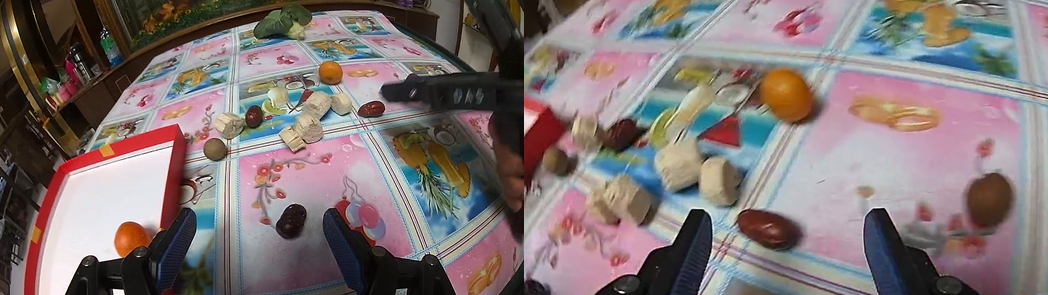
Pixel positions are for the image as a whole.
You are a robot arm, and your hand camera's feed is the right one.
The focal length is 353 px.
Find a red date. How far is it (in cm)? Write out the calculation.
Position in the image: (768, 229)
Endpoints: (737, 216), (800, 241)
Apparent size = √((800 - 737)² + (241 - 216)²) = 68 px
Physical size ≈ 3.2 cm
Distance from the camera = focal length · physical size / apparent size = 353 · 3.2 / 68 = 16.6 cm
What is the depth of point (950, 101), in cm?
19.8
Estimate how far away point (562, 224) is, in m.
0.192
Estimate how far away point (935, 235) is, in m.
0.146
